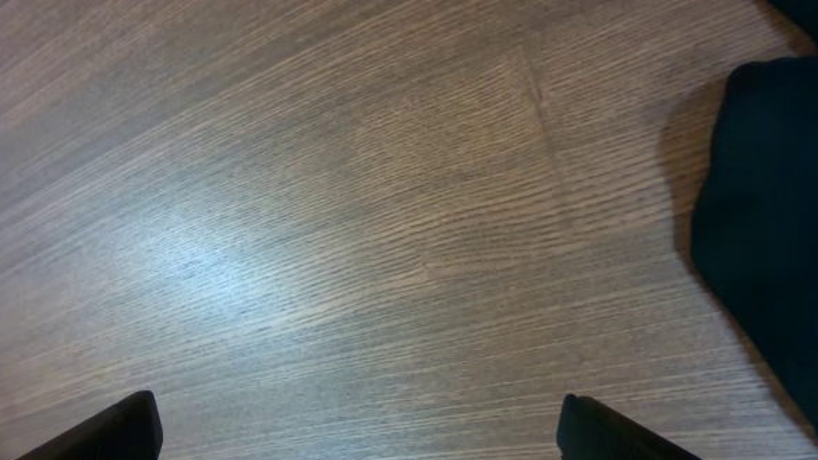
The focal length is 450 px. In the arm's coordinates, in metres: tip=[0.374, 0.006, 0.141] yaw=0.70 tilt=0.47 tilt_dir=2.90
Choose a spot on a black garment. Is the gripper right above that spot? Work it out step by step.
Black garment: at (755, 216)
Going straight down, the gripper lands at: (452, 301)
Gap right in the picture: about 0.128 m
Gap up in the picture: about 0.044 m
Picture right, in the arm's axes = (cos(yaw), sin(yaw)) = (cos(0.70), sin(0.70)) = (0.765, 0.644)
Picture up, in the arm's axes = (-sin(yaw), cos(yaw)) = (-0.644, 0.765)
Move = gap right * picture right + gap up * picture up = 0.128 * (0.765, 0.644) + 0.044 * (-0.644, 0.765) = (0.070, 0.116) m
New position = tip + move = (0.374, 0.006) + (0.070, 0.116) = (0.444, 0.122) m
Distance to move = sqrt(0.070^2 + 0.116^2) = 0.135 m
Lined up (within 0.02 m)? 0.135 >= 0.02, so no
